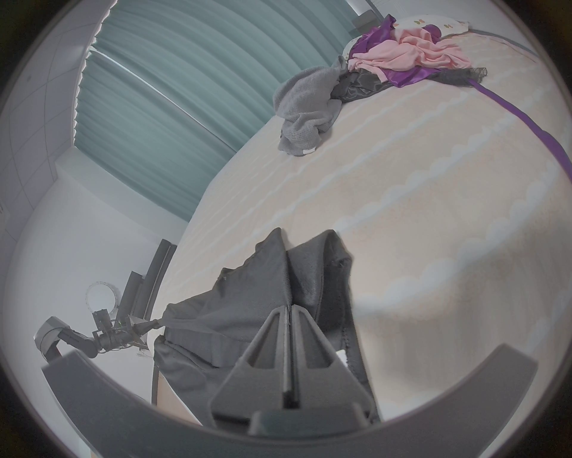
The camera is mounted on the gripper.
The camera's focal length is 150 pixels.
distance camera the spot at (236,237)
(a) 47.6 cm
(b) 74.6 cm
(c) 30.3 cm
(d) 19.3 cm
c
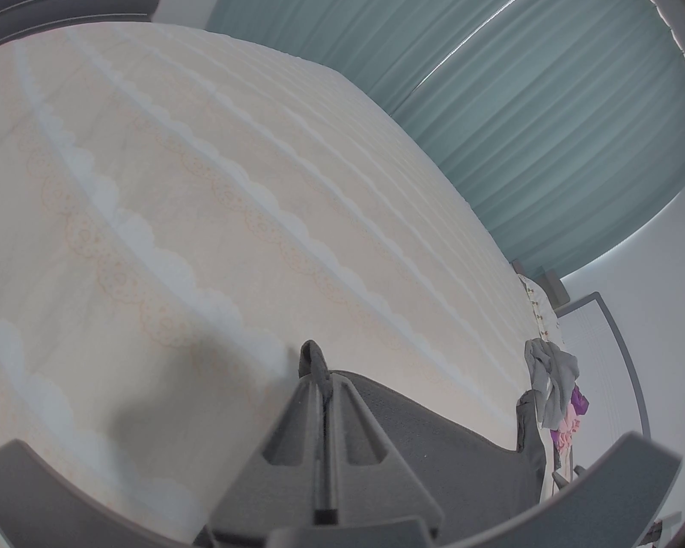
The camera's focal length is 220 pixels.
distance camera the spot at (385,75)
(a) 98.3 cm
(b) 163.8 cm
a
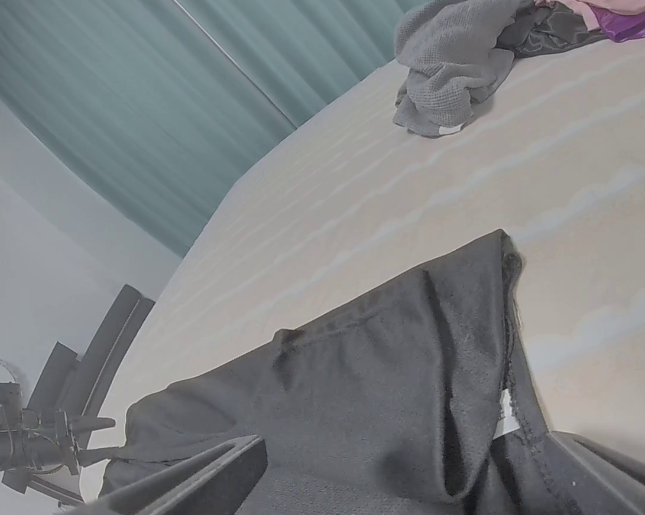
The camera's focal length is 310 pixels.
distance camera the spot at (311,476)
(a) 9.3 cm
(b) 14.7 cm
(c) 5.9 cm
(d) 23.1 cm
b
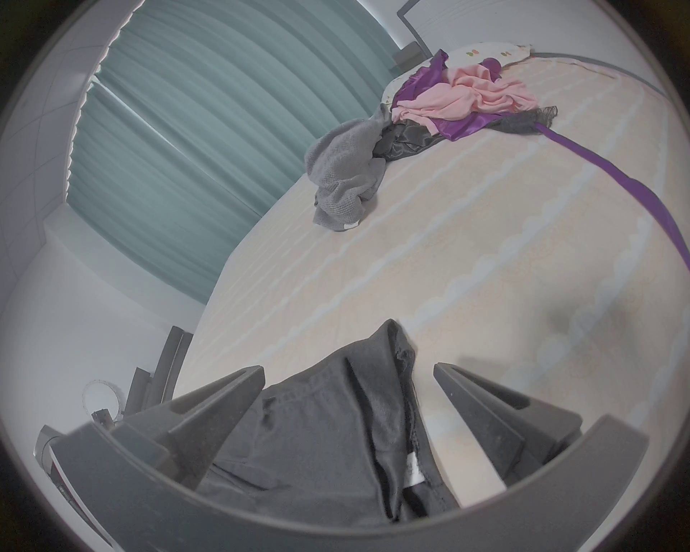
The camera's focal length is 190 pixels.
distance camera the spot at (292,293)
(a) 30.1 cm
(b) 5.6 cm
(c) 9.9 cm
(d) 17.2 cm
a
